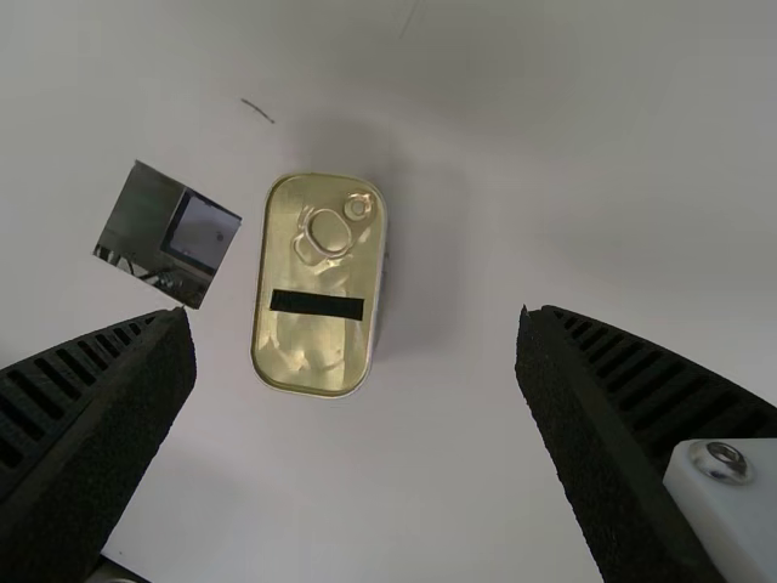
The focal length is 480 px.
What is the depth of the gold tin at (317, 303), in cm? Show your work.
Real size ≈ 10.0 cm
Edges: (308, 394), (330, 175)
Apparent size = √((330 - 308)² + (394 - 175)²) = 220 px
Distance from the camera = focal length × real size / apparent size = 480 × 10.0 / 220 = 21.8 cm
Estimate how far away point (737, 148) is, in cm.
24.7
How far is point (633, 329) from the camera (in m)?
0.257
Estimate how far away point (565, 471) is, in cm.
8.8
